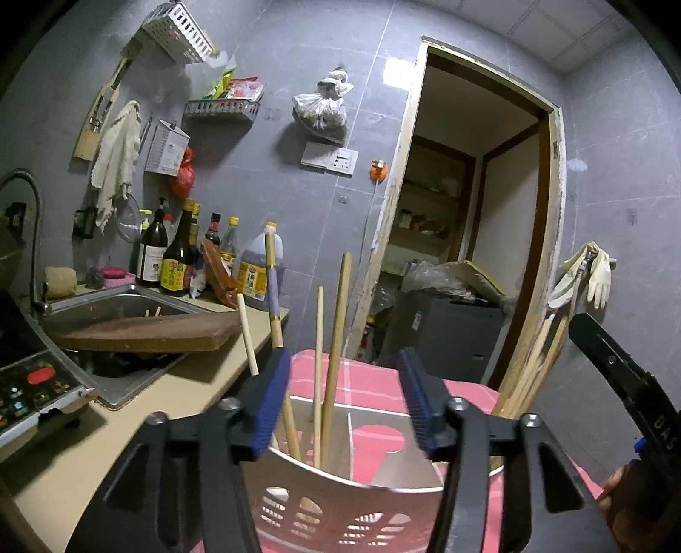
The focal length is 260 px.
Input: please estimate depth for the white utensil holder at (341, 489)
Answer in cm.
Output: 10.0
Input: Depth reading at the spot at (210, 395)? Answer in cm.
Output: 29.6
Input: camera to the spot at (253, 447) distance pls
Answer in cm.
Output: 6.3
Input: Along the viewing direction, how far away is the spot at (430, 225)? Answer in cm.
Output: 207.8
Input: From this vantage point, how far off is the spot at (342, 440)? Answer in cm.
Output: 15.6
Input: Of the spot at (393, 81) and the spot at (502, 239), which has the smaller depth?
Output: spot at (393, 81)
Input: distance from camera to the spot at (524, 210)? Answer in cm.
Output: 122.3
